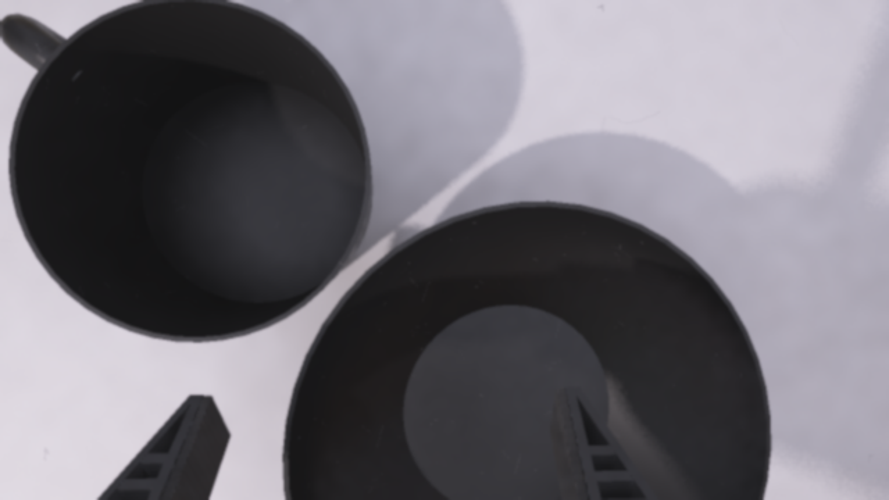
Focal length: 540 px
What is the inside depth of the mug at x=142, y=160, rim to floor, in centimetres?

6.9

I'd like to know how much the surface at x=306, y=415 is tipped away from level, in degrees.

61

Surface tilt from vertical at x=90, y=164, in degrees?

0

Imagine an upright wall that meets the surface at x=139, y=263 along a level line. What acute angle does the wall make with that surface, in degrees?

1

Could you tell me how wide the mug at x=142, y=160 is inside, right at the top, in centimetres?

8.3

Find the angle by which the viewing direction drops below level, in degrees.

83

